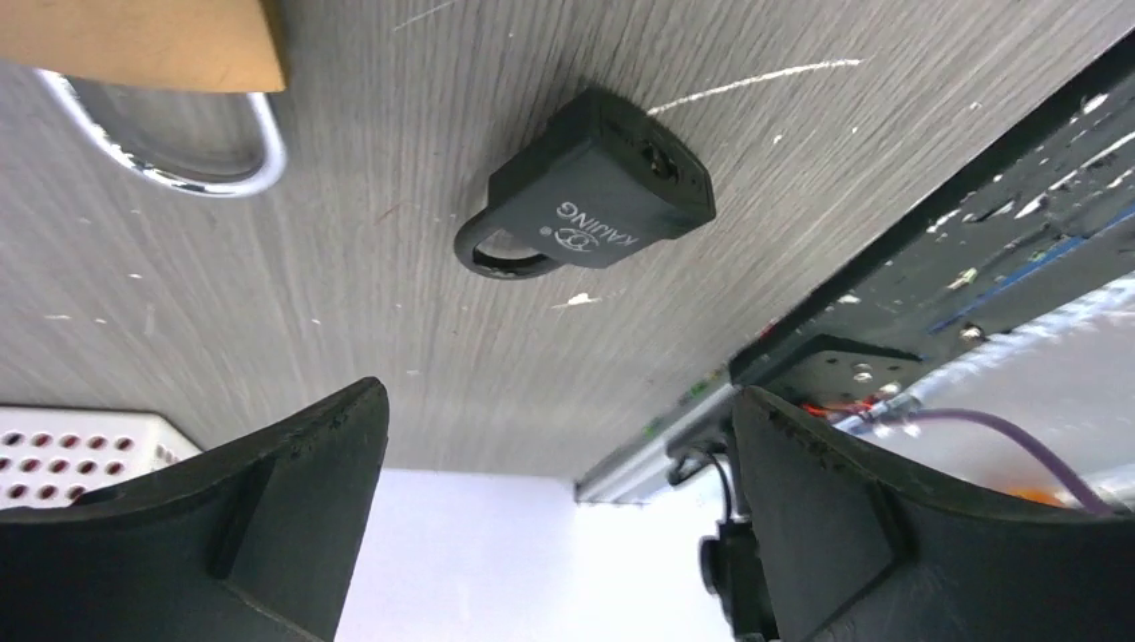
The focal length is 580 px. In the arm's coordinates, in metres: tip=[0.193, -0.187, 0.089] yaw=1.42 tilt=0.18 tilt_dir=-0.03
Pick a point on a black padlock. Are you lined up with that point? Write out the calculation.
Black padlock: pixel (604, 187)
Going straight down, the gripper lands at: (554, 234)
Offset right in the picture ≈ 0.014 m
Offset up in the picture ≈ 0.022 m
Picture right, in the arm's axes = (cos(yaw), sin(yaw)) = (cos(1.42), sin(1.42)) = (0.150, 0.989)
Picture up, in the arm's axes = (-sin(yaw), cos(yaw)) = (-0.989, 0.150)
Move = offset right · picture right + offset up · picture up = 0.014 · (0.150, 0.989) + 0.022 · (-0.989, 0.150) = (-0.020, 0.017) m
New position = tip + move = (0.193, -0.187) + (-0.020, 0.017) = (0.173, -0.170) m
Distance to move = √((-0.020)² + 0.017²) = 0.026 m
Lined up (within 0.02 m)? 0.026 ≥ 0.02, so no
